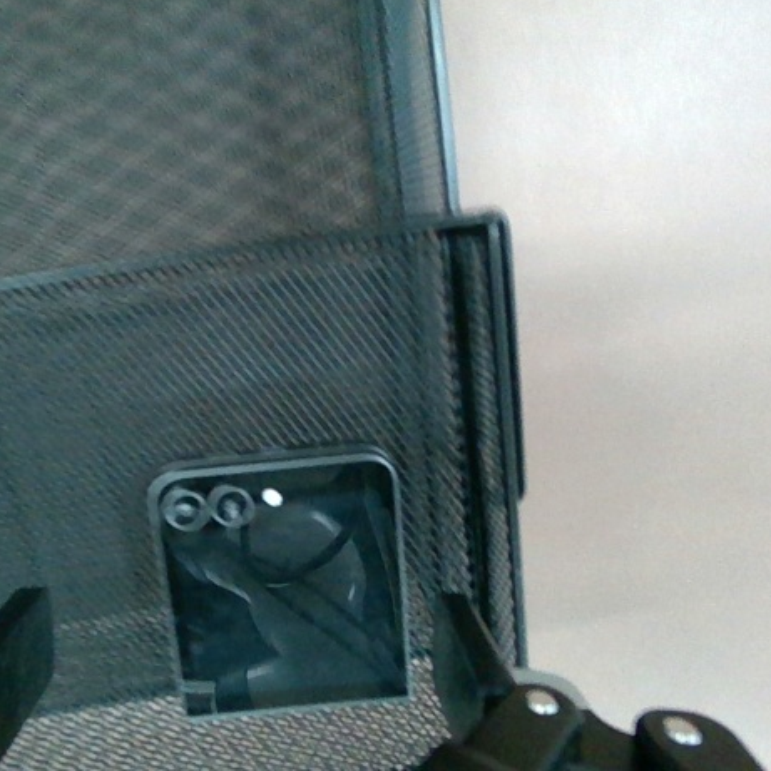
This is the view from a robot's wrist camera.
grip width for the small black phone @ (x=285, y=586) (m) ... 0.068
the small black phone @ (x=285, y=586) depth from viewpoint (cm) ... 19.2
